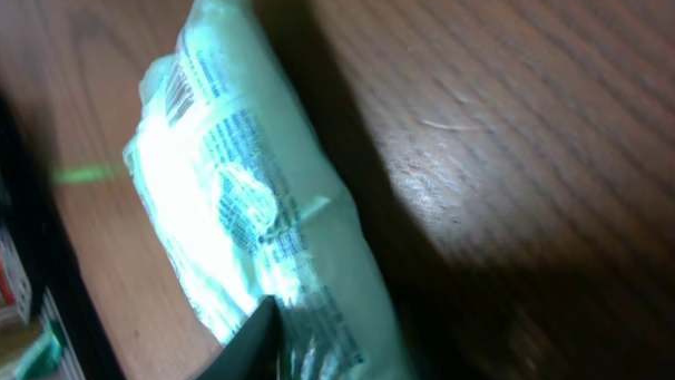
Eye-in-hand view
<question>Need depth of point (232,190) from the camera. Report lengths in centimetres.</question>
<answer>~9.0 cm</answer>
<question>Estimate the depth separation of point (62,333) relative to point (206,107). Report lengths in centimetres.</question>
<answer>~16.8 cm</answer>
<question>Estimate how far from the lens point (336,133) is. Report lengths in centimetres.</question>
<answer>~10.1 cm</answer>
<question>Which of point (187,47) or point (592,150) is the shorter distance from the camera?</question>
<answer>point (592,150)</answer>
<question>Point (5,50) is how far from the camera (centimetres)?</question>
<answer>~29.3 cm</answer>
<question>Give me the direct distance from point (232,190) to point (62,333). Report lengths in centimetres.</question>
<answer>~26.7 cm</answer>
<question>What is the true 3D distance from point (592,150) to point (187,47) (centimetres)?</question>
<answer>~9.7 cm</answer>
